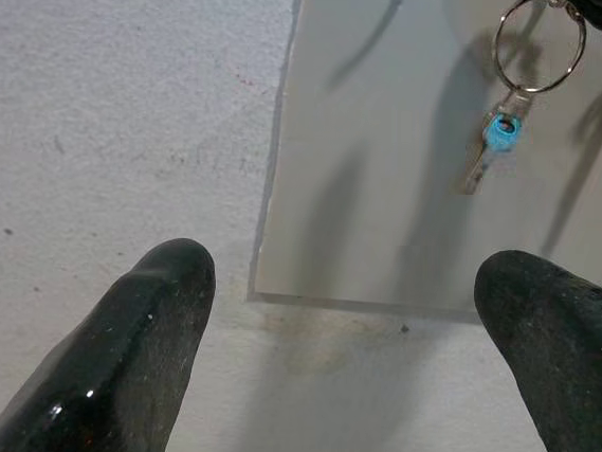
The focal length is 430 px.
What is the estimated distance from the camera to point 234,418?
26.3 cm

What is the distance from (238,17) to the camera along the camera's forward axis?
0.573ft

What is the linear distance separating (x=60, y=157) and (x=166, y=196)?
48mm

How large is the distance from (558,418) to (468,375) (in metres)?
0.205

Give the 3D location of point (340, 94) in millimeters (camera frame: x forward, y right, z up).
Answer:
(186, 17, 57)

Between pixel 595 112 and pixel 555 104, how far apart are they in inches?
0.80

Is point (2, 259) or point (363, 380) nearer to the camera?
point (2, 259)

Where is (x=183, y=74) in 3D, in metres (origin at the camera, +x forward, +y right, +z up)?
(0.182, -0.049, 0.064)

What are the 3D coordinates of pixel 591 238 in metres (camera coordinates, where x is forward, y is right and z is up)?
(0.220, 0.154, -0.007)

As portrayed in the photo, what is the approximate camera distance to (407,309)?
9.28 inches

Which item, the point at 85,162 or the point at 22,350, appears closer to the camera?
the point at 85,162

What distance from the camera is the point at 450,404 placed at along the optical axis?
0.269 metres

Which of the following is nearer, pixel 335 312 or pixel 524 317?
pixel 524 317

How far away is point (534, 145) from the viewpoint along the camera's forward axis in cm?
19.8

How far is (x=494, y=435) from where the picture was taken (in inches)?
11.17

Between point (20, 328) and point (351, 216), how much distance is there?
7.16 inches

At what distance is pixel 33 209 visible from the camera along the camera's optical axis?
0.202 m

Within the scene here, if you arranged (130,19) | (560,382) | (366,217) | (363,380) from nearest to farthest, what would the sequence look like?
1. (560,382)
2. (130,19)
3. (366,217)
4. (363,380)

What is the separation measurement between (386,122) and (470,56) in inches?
1.74

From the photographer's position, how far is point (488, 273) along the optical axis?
0.097 m

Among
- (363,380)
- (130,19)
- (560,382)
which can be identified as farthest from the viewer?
(363,380)

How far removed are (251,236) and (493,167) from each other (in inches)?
4.77

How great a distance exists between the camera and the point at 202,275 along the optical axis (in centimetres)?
9.3
